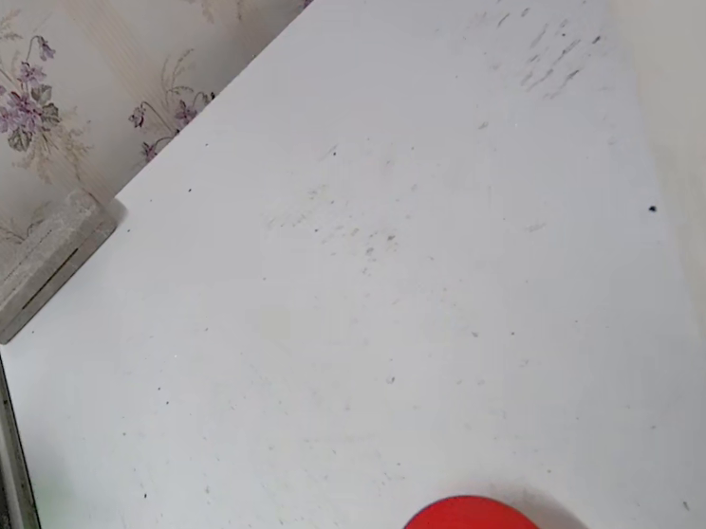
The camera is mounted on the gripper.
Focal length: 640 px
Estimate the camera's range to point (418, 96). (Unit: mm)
515

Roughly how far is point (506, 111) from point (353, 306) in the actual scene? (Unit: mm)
156

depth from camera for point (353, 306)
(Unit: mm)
419

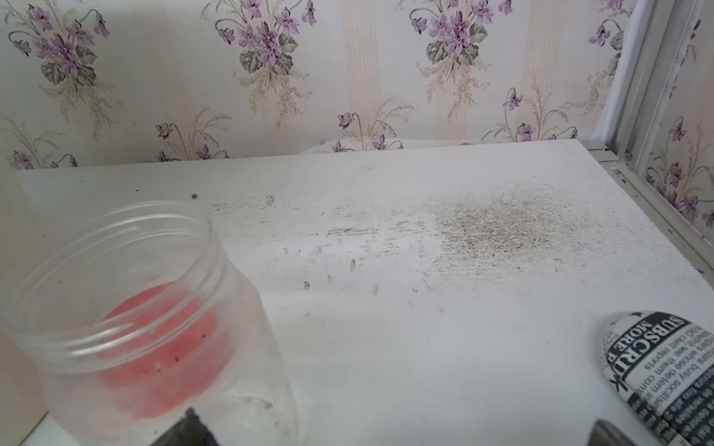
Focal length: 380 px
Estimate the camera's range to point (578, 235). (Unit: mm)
306

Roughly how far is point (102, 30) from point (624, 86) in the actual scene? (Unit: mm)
642

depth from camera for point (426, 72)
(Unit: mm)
472

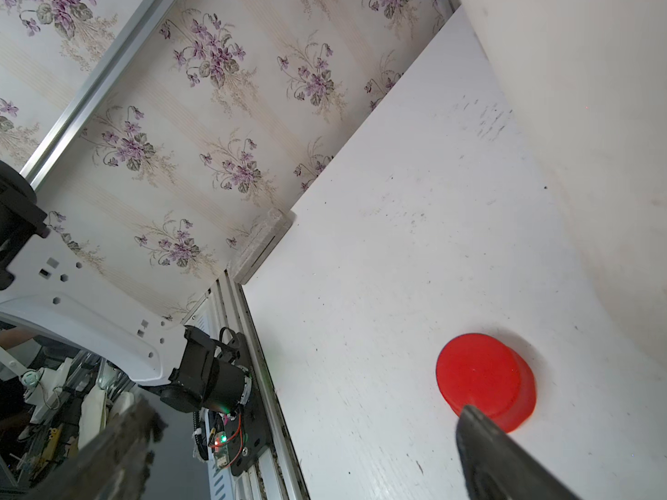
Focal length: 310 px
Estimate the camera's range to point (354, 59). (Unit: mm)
650

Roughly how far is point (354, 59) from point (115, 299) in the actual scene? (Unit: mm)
607

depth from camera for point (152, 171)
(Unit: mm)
563

